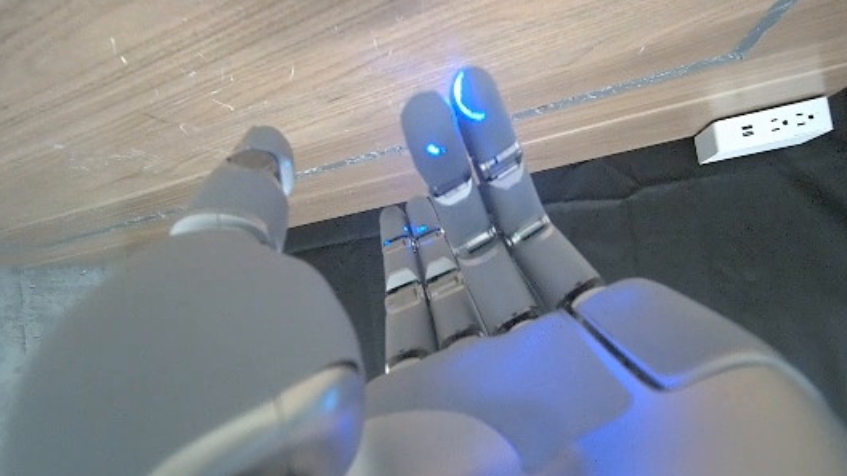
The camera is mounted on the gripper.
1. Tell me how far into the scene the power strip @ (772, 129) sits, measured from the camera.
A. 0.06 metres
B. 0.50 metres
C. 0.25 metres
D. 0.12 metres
B
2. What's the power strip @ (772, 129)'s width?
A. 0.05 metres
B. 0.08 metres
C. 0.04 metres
A
